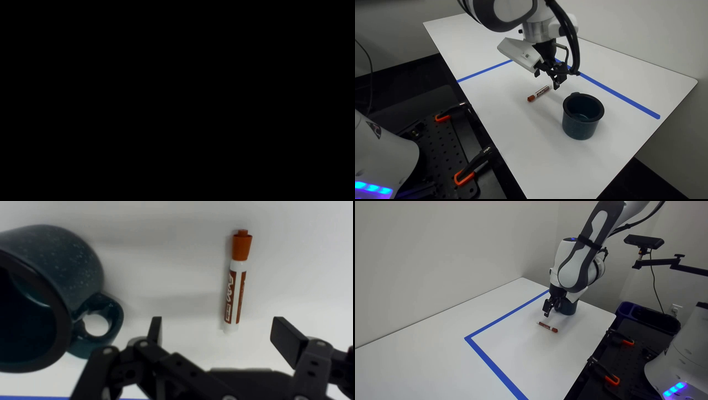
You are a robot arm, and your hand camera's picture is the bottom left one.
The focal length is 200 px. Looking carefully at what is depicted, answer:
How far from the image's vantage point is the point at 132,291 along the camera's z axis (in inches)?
8.80

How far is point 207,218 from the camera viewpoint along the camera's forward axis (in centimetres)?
18.7

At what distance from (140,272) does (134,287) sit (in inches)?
0.76

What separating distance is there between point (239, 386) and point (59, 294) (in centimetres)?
11.8

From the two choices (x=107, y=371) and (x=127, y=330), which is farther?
(x=127, y=330)

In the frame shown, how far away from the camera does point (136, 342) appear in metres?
0.115

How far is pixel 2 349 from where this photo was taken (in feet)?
0.532

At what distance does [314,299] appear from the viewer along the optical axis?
22.7 centimetres

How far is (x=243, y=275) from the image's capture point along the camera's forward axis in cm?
20.6

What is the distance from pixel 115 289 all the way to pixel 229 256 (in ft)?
0.415

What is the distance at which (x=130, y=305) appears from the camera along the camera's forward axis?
0.761 ft

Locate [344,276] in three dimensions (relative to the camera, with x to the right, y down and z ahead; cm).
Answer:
(17.6, -2.7, 21.4)

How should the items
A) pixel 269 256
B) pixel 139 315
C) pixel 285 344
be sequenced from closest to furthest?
pixel 285 344 → pixel 269 256 → pixel 139 315

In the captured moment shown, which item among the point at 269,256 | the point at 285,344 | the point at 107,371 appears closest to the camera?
the point at 107,371

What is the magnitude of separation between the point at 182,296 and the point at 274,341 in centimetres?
10.5

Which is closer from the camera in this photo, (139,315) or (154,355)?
(154,355)

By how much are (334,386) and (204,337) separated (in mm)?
219

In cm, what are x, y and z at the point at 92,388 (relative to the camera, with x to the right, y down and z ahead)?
(-3.5, 3.6, 8.3)

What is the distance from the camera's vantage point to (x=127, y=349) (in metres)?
0.118

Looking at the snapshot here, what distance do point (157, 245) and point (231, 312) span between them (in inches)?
4.21

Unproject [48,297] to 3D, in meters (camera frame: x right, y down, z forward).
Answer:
(-0.083, -0.002, 0.129)

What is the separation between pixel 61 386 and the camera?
298mm

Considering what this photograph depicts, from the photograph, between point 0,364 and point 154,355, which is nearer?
point 154,355
